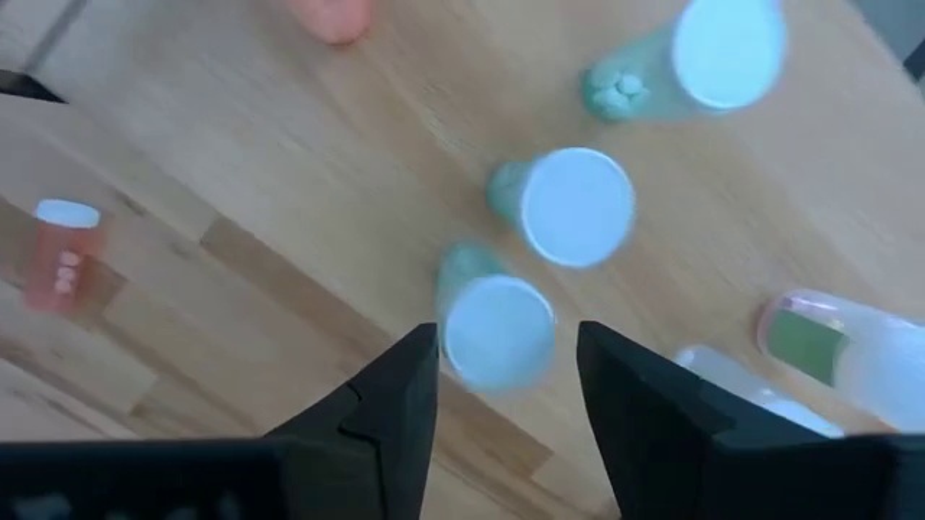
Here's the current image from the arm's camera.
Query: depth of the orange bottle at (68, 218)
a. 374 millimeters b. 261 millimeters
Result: b
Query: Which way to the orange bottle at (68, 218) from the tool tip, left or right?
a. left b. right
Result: a
